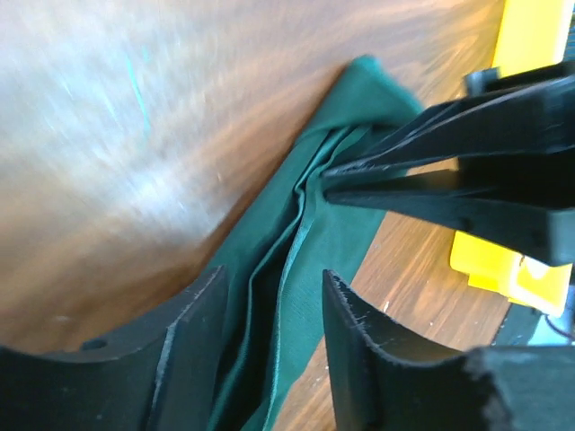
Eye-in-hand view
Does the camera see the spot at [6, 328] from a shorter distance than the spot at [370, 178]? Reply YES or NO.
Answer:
YES
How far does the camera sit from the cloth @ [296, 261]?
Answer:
18.6 cm
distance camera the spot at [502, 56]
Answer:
36.4 cm
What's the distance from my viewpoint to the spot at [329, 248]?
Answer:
20.3 cm
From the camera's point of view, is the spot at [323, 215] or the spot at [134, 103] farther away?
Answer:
the spot at [323, 215]
